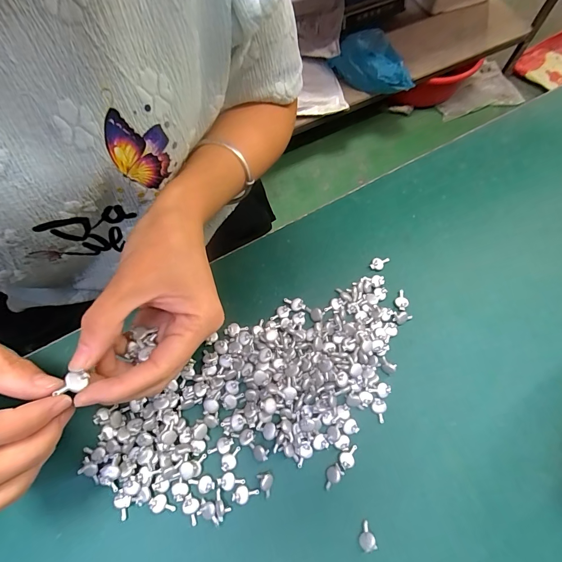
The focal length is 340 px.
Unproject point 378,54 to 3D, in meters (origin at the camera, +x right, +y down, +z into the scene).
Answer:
(0.304, -0.706, 1.062)

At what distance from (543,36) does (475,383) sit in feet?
7.116

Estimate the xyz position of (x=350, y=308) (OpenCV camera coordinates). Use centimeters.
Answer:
(5.7, 2.3, 28.0)

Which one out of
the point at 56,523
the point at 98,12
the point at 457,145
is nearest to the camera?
the point at 98,12

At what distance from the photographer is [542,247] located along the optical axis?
323 millimetres

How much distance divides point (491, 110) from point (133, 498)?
176.8 cm

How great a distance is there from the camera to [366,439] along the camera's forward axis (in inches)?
9.70

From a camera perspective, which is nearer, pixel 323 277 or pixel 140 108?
pixel 140 108

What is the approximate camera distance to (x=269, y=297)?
28.6cm

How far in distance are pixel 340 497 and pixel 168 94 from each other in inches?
11.09

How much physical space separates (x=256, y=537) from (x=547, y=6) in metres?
1.877

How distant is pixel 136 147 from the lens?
0.207m

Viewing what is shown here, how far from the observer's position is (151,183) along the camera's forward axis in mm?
232

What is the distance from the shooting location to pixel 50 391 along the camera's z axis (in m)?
0.161

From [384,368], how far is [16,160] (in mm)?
271

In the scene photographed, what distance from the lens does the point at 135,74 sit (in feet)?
0.615

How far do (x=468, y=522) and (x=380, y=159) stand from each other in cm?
123.3

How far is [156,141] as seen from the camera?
21.3 centimetres

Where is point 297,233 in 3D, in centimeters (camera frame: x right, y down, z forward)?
(1.5, -4.3, 30.9)

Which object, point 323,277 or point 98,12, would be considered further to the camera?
point 323,277

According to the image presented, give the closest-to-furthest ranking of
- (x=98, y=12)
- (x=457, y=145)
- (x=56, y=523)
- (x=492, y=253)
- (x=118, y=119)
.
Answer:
(x=98, y=12) → (x=118, y=119) → (x=56, y=523) → (x=492, y=253) → (x=457, y=145)

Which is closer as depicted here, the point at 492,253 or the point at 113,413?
the point at 113,413

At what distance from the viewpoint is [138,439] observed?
23.5 centimetres
